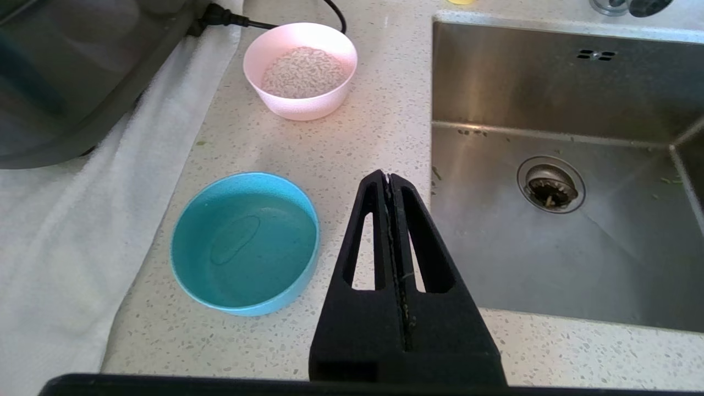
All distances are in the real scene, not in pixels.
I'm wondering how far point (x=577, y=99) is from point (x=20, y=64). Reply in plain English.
The distance is about 61.5 cm.
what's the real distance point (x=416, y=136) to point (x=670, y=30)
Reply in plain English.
About 34.4 cm apart.
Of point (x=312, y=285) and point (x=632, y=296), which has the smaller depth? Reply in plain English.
It looks like point (x=312, y=285) is nearer.
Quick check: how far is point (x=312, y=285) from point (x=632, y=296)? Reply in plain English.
They're about 37.4 cm apart.
